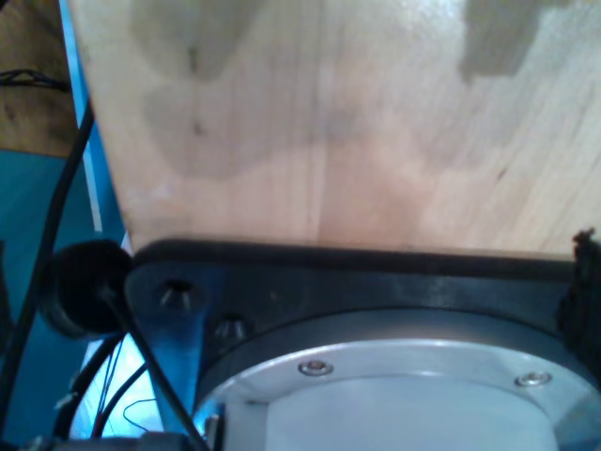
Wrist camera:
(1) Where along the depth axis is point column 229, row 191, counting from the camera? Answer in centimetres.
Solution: 12.2 centimetres
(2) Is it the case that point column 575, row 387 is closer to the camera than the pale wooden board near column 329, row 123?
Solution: nope
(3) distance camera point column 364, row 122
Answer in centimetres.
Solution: 10.8 centimetres
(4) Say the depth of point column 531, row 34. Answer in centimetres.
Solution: 9.5 centimetres
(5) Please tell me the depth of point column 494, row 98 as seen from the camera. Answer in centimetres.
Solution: 10.4 centimetres
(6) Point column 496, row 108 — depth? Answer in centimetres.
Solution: 10.6 centimetres
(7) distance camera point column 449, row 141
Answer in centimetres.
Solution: 11.2 centimetres
